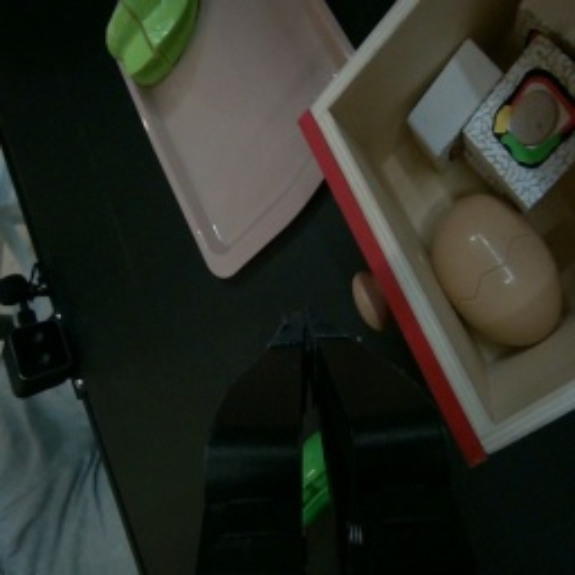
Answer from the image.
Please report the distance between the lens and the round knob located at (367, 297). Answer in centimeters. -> 18.9 centimetres.
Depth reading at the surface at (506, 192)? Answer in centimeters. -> 15.1 centimetres.
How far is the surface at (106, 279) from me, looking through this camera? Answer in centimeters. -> 34.5 centimetres.
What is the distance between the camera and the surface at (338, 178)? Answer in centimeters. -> 13.6 centimetres.
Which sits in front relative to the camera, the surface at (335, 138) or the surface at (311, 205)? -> The surface at (335, 138).
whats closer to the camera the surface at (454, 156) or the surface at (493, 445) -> The surface at (493, 445).
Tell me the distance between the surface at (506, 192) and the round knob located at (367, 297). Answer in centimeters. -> 7.3 centimetres.
